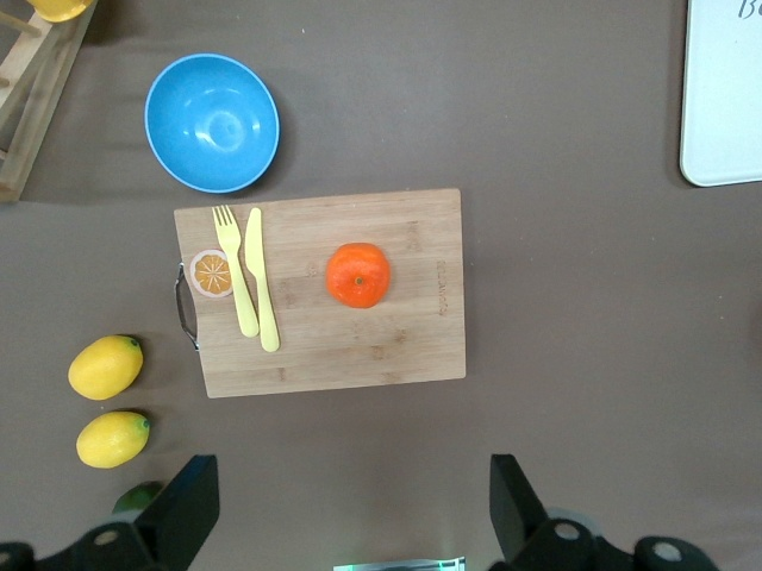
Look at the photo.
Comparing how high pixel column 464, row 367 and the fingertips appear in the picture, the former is higher.
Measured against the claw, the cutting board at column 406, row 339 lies right.
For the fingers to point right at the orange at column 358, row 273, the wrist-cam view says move up.
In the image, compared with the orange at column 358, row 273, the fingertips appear lower.
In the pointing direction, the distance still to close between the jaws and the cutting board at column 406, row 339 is 0.41 m.
